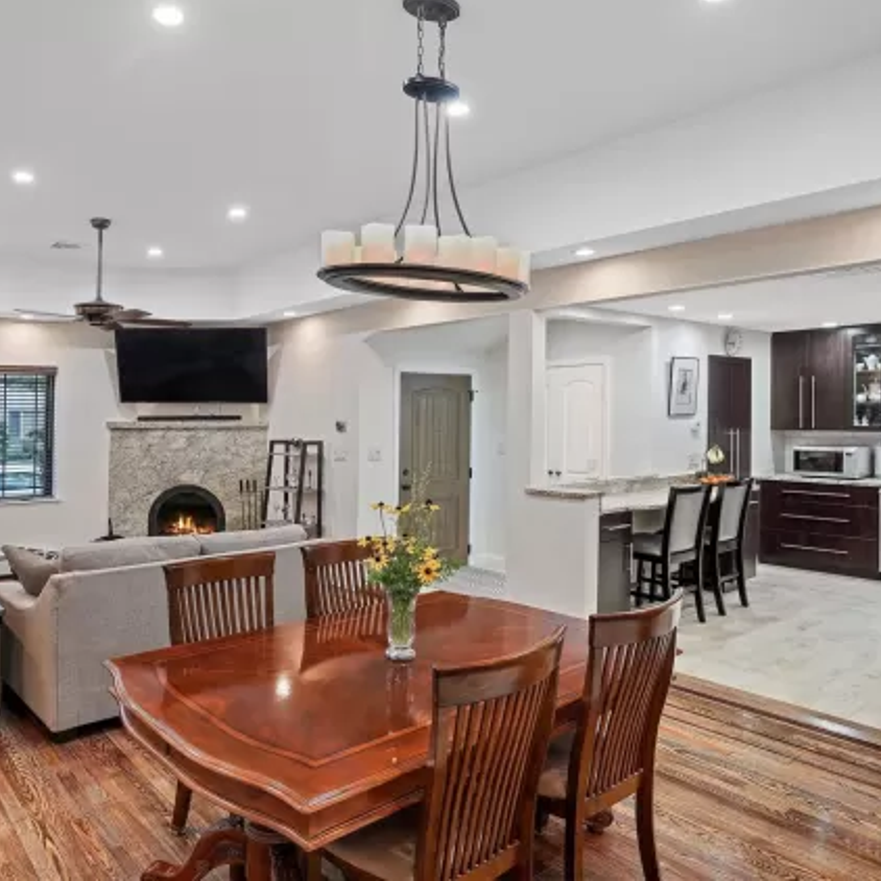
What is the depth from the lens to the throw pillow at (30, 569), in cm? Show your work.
Edge pixels: (7, 562), (60, 562)
Actual span across the view ≈ 26.6 cm
Span in pixels = 60 - 7 = 53 px
Focal length ≈ 780 px
Distance = focal length · actual span / span in pixels = 780 · 26.6 / 53 = 391.5 cm
